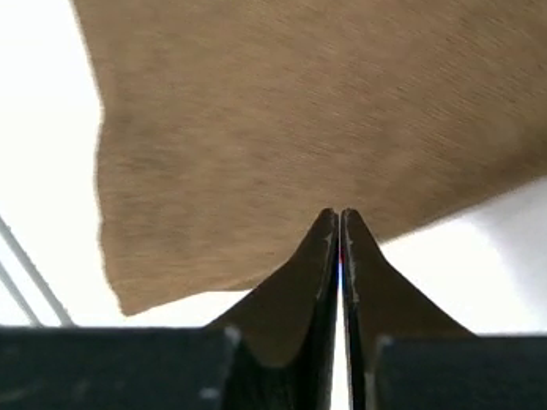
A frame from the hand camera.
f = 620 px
Point (10,260) is at a depth of 32 cm.
Going straight from point (186,30) to point (10,260) covers 16 cm.
The distance from the camera to point (445,71) comes out to 16 cm.
Along the camera's viewing axis, point (539,242) is 16 cm out.
Of point (289,243) and point (506,235), nearest the camera position is point (506,235).
Going straight from point (289,243) to point (271,51) covers 6 cm.
